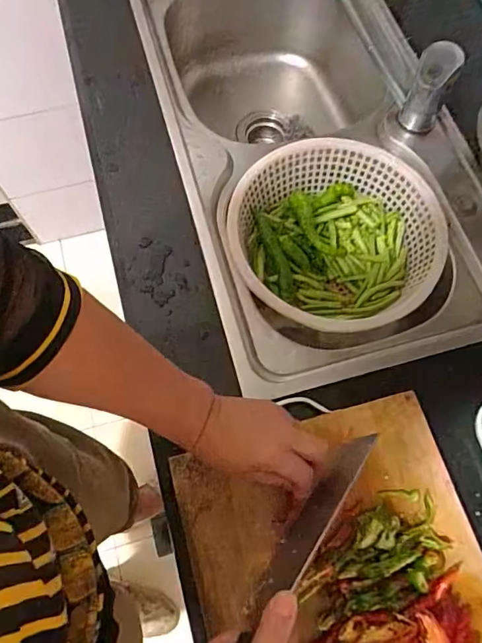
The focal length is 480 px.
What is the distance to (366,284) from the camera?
0.638 meters

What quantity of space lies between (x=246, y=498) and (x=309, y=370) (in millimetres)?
153

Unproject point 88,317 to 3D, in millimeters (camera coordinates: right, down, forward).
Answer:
(-111, -3, 344)

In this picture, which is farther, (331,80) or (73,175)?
(73,175)

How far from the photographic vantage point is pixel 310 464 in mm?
419

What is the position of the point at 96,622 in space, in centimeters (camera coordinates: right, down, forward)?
(-11.2, 23.4, 36.9)

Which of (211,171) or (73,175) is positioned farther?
(73,175)

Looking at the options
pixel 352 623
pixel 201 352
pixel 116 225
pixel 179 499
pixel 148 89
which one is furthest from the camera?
pixel 148 89

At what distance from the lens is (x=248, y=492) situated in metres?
0.454

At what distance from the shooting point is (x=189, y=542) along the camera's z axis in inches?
17.92

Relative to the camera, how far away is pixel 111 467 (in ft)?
2.417

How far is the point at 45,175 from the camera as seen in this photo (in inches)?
46.53

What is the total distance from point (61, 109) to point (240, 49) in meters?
0.419

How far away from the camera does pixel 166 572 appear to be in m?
1.097

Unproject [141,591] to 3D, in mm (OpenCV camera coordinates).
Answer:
(-227, 617, 1086)

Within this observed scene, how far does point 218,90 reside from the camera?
929 millimetres

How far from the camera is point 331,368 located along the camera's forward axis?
524 mm

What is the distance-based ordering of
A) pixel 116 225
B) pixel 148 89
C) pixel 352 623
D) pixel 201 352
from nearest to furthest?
1. pixel 352 623
2. pixel 201 352
3. pixel 116 225
4. pixel 148 89

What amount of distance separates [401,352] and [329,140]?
0.299m

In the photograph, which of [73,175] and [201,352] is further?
[73,175]

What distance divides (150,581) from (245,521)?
79.3 cm

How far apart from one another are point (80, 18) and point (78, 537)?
33.35 inches

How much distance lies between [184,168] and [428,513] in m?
0.487
